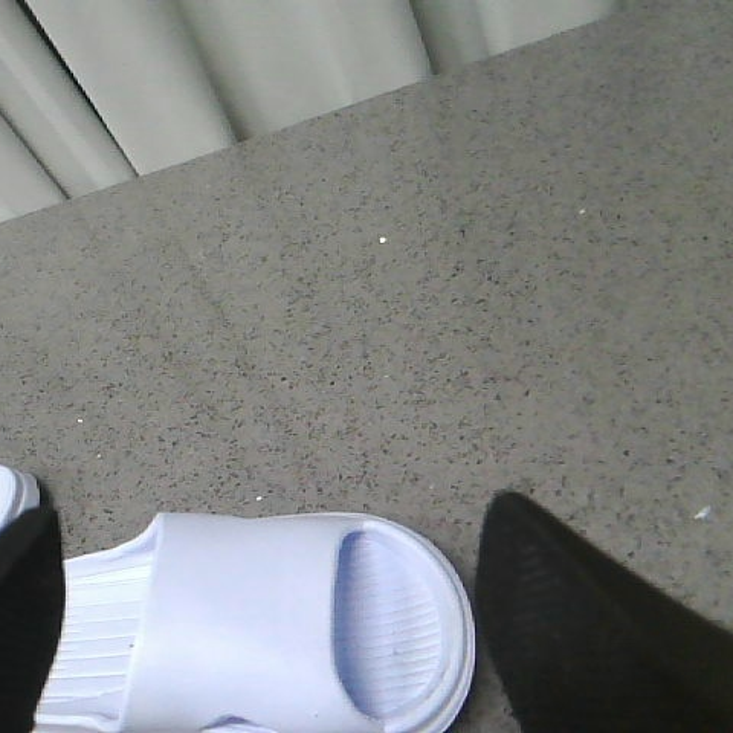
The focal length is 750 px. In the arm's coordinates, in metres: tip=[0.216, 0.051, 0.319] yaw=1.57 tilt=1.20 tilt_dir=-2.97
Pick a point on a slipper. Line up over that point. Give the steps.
Slipper: pixel (307, 622)
Where the gripper would land: below the picture
Gap right in the picture ≈ -0.054 m
Gap up in the picture ≈ 0.069 m
Picture right, in the arm's axes = (cos(yaw), sin(yaw)) = (cos(1.57), sin(1.57)) = (0.001, 1.000)
Picture up, in the arm's axes = (-sin(yaw), cos(yaw)) = (-1.000, 0.001)
Move = gap right × picture right + gap up × picture up = -0.054 × (0.001, 1.000) + 0.069 × (-1.000, 0.001) = (-0.069, -0.054) m
New position = tip + move = (0.216, 0.051) + (-0.069, -0.054) = (0.147, -0.003) m
Length of the move = √((-0.069)² + (-0.054)²) = 0.088 m
Lined up before the move (within 0.02 m)? 0.088 ≥ 0.02, so no
